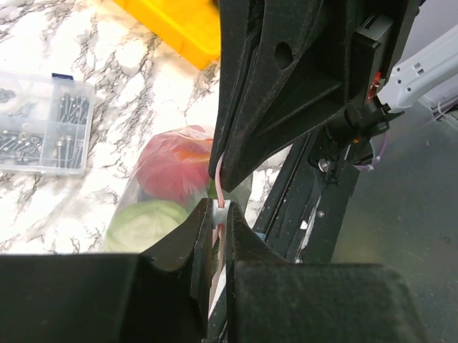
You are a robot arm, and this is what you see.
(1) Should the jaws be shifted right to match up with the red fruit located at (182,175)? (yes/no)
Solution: no
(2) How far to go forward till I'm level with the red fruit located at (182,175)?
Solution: around 0.086 m
